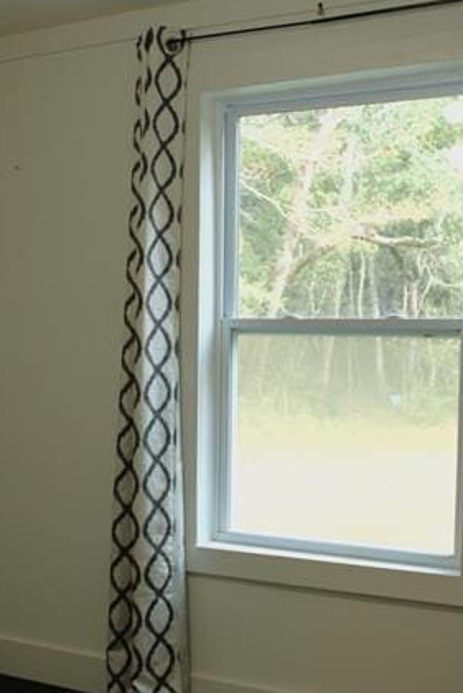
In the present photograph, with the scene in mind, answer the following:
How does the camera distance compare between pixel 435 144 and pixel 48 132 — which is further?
pixel 48 132

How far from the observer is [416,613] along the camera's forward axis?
137 inches

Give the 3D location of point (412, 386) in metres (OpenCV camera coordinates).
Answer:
(0.61, 0.13, 3.64)

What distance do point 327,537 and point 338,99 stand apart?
152 centimetres

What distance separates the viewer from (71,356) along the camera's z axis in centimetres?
421

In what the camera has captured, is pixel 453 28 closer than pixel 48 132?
Yes

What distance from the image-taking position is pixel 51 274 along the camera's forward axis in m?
4.27

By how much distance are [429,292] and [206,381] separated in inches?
33.9

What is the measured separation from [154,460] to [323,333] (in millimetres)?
746

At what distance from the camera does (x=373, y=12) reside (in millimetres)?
3600

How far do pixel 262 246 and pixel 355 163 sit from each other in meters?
0.44

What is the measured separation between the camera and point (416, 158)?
367 centimetres

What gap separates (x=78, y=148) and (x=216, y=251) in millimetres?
718

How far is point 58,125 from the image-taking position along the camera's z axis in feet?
14.0

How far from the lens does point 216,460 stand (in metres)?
3.95

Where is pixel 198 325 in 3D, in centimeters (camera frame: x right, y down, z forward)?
(-12, -8, 389)

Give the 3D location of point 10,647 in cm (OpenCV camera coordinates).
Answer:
(-91, 124, 431)

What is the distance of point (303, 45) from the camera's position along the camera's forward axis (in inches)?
146

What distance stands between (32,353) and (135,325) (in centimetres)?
66

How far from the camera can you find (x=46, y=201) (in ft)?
14.1
